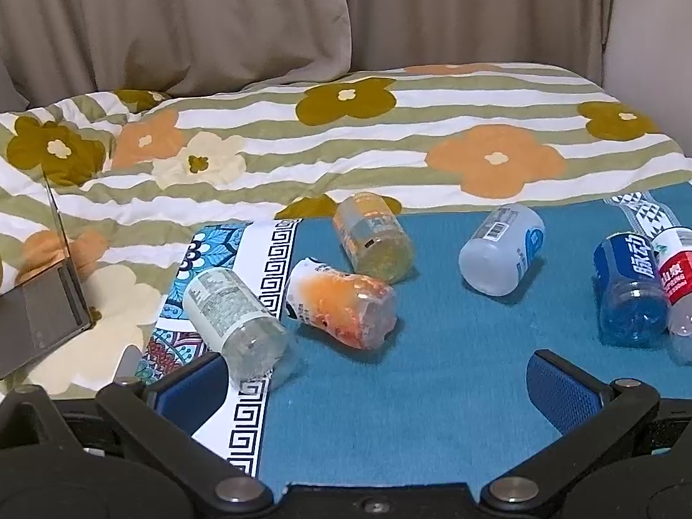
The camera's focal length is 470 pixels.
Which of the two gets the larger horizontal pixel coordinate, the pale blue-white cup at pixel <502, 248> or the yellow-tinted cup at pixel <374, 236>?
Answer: the pale blue-white cup
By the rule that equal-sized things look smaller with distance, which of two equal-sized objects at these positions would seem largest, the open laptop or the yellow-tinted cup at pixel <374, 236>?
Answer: the yellow-tinted cup
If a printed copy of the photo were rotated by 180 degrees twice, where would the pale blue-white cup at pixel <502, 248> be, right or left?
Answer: right
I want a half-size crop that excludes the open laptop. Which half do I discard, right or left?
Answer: left
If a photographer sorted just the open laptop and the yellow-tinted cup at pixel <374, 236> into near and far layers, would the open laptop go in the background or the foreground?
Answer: the background
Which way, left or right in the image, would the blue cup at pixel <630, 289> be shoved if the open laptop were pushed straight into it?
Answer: right
